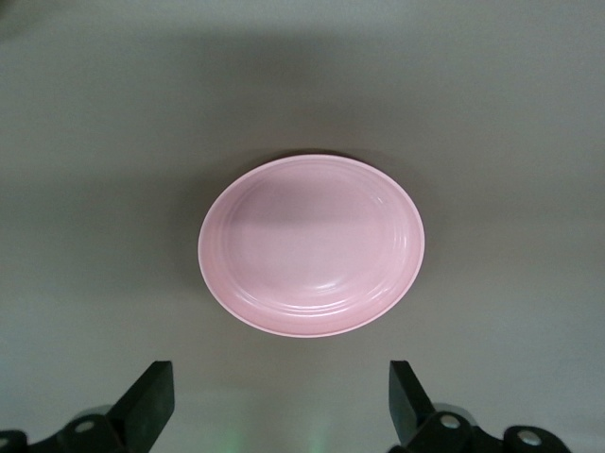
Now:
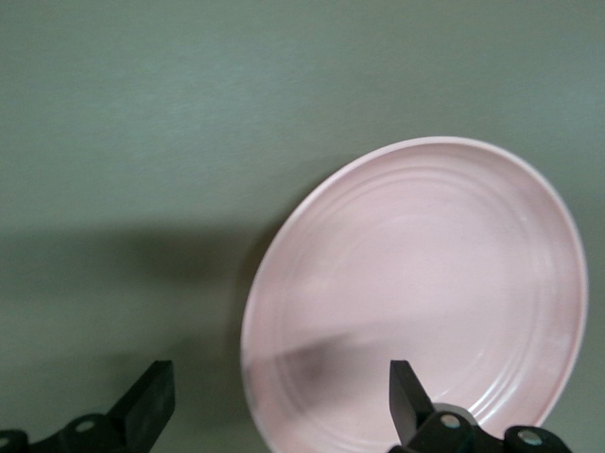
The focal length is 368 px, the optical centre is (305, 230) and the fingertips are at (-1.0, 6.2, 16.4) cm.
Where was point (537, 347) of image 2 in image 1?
[403, 264]
